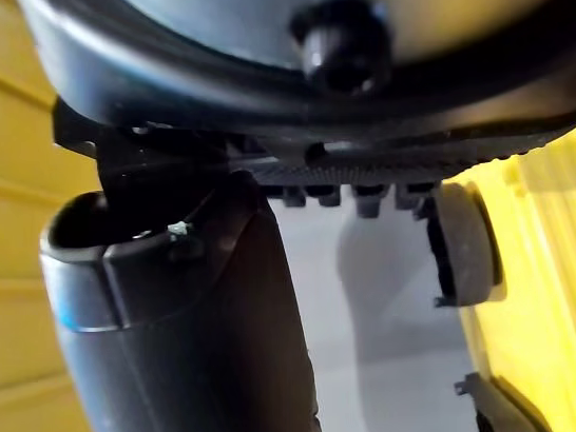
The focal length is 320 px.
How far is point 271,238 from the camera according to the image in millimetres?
78

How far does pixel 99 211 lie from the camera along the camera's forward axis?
71mm

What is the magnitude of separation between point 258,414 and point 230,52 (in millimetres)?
71

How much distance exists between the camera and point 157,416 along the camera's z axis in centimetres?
6.1

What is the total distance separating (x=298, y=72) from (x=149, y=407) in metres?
0.067

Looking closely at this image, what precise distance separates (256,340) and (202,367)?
1.4 cm

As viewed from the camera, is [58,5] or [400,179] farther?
[400,179]

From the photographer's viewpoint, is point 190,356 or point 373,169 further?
point 373,169

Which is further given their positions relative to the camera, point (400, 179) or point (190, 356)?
point (400, 179)

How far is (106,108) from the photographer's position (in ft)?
0.212

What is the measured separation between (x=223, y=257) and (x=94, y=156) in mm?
38

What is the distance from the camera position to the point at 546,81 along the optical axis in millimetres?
53

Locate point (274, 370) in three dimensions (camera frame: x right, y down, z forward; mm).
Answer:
(-3, 36, 73)

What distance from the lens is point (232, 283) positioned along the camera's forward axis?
6.2 centimetres

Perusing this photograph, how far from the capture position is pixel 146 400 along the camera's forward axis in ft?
0.195

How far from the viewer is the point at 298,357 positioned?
3.33 inches

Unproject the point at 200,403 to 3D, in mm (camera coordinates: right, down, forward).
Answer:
(-16, 35, 60)

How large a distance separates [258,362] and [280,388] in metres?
0.011

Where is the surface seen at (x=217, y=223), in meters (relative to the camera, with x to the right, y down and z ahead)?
(-0.014, 0.002, 0.065)

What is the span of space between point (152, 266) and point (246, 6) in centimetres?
4.3

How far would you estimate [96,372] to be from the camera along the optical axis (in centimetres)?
5.8
